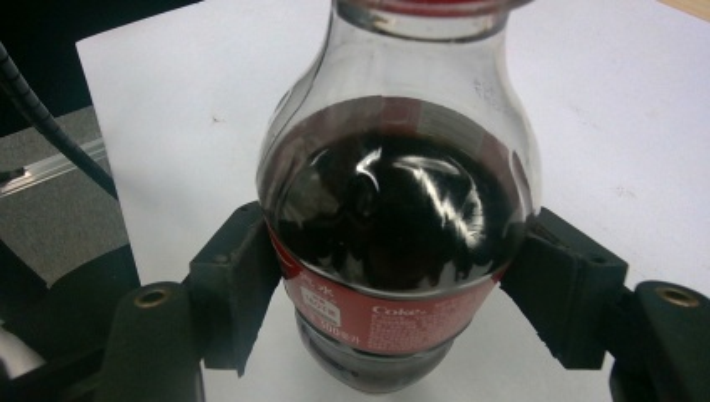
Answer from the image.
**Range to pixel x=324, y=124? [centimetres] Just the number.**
6.7

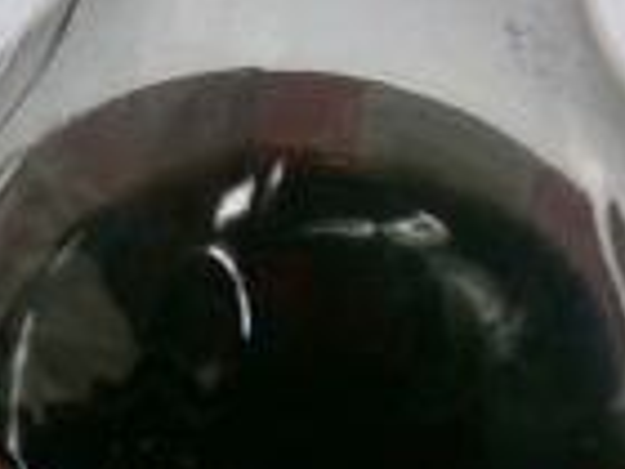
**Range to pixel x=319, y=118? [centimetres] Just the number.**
6.8

